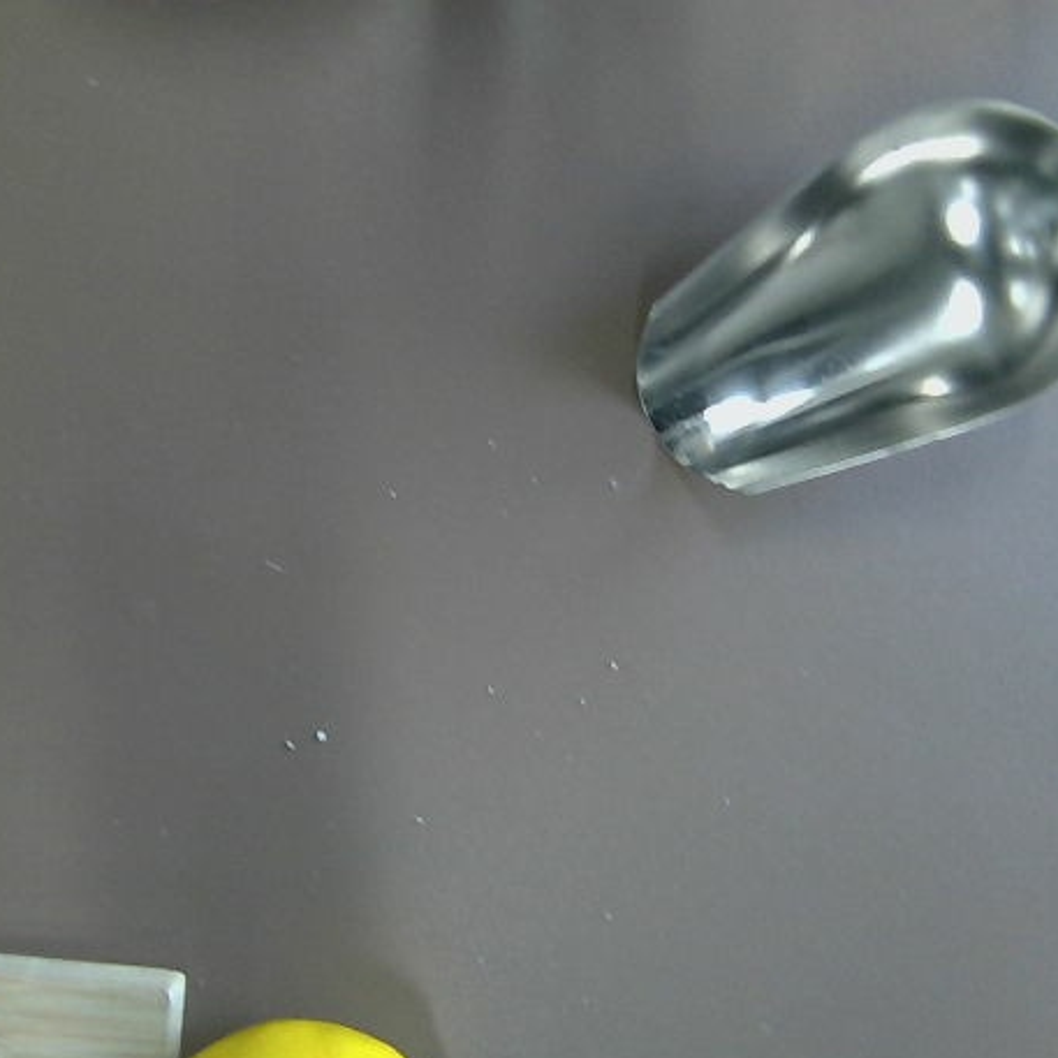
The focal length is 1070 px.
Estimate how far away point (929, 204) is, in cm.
33.1
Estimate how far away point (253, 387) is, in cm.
36.4
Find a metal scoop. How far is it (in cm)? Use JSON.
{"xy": [934, 278], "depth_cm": 33.5}
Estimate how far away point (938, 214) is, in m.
0.33
